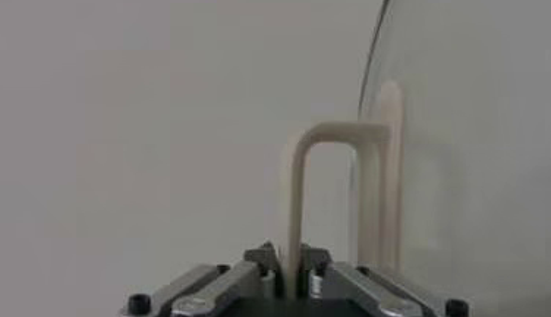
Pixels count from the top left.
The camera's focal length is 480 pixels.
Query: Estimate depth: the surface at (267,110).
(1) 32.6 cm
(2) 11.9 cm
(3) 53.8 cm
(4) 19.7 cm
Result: 3
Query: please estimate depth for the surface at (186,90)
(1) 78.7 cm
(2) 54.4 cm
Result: 2
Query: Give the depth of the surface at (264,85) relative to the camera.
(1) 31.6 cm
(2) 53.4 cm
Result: 2
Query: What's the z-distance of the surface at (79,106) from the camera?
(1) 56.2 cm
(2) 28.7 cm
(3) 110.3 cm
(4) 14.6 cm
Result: 1
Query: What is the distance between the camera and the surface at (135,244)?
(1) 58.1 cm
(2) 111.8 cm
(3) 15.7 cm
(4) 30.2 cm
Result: 1
